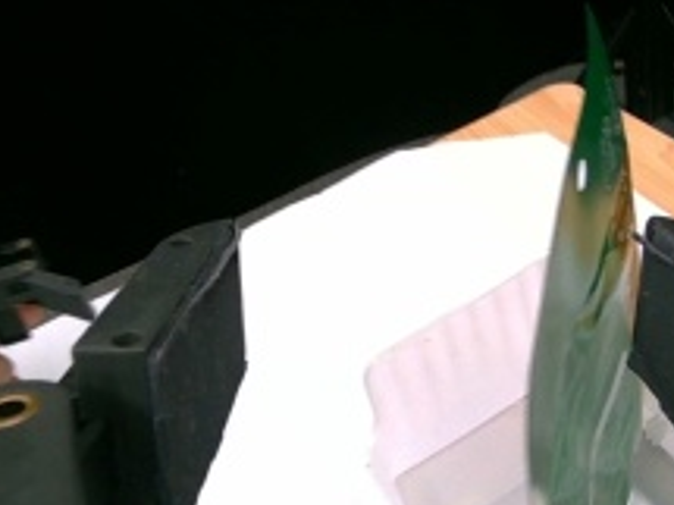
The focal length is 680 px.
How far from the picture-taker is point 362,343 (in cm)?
43.9

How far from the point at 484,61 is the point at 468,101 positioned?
0.112m

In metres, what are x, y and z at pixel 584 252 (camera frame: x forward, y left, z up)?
(0.160, -0.059, 0.000)

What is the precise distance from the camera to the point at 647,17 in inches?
55.99

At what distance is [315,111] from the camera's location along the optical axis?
5.138ft

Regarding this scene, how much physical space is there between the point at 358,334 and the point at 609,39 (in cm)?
131.0

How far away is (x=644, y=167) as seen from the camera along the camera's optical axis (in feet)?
1.657

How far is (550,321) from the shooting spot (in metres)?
0.163

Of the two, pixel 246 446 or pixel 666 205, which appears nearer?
pixel 246 446

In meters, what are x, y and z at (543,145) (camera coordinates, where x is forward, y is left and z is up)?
(0.536, -0.167, 0.086)

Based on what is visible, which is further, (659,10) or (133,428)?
(659,10)

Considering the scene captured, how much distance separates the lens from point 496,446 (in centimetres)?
31.2

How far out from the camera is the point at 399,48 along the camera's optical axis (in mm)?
1566

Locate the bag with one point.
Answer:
[587,359]

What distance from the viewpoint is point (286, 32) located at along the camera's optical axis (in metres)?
1.431

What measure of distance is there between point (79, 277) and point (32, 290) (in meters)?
1.222

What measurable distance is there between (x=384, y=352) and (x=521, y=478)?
0.102 meters

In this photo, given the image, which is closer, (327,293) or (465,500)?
(465,500)
